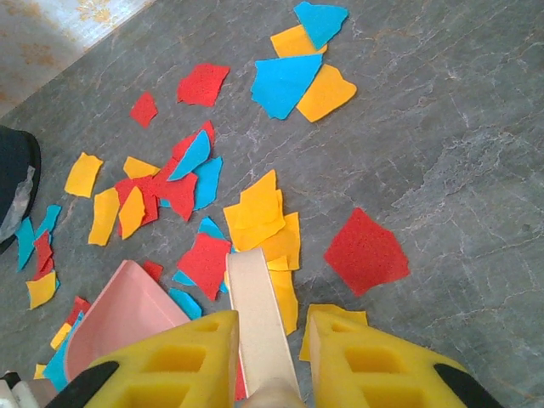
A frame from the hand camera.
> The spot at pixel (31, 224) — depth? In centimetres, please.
Approx. 49.3 centimetres.
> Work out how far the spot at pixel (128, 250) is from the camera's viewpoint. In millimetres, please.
Approx. 386 millimetres.
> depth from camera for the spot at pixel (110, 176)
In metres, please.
Approx. 0.437 metres.
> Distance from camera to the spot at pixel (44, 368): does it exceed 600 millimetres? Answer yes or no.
No.
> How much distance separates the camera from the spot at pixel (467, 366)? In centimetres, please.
Approx. 21.5 centimetres.
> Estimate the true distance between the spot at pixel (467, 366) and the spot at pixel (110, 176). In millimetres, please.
Approx. 433 millimetres.
